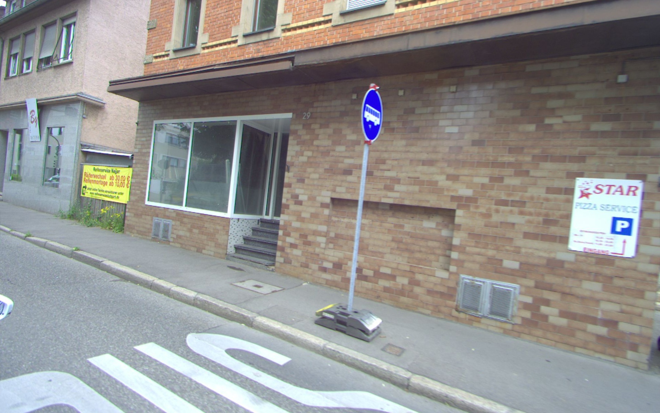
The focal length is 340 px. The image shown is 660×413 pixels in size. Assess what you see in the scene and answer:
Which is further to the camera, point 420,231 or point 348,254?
point 348,254

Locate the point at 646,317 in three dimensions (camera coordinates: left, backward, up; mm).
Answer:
(-3694, -3977, -1145)

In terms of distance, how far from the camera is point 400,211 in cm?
567

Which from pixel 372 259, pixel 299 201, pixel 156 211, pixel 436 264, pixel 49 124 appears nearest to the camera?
pixel 436 264

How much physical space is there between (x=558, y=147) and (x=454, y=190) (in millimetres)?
1398

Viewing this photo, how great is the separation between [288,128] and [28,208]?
38.6 feet

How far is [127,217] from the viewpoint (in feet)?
31.1

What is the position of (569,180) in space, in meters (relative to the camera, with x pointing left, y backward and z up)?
(-3.10, -4.42, 0.44)

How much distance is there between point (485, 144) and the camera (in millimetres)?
4919

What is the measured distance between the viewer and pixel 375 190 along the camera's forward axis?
18.9 feet

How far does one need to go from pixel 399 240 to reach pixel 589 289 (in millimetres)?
2577

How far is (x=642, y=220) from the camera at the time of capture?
404cm

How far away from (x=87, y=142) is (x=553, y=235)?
1352 centimetres

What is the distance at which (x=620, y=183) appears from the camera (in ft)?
13.7

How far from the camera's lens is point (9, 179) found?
552 inches

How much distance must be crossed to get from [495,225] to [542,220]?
58 cm

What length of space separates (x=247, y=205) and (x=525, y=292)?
622 cm

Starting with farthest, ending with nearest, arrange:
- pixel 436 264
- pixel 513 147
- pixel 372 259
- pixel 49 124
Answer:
pixel 49 124
pixel 372 259
pixel 436 264
pixel 513 147

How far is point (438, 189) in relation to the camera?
17.2 ft

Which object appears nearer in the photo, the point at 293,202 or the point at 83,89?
the point at 293,202

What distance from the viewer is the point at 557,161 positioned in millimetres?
4474

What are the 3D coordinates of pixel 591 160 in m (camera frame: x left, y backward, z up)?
(-3.30, -4.30, 0.67)

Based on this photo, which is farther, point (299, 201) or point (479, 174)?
point (299, 201)
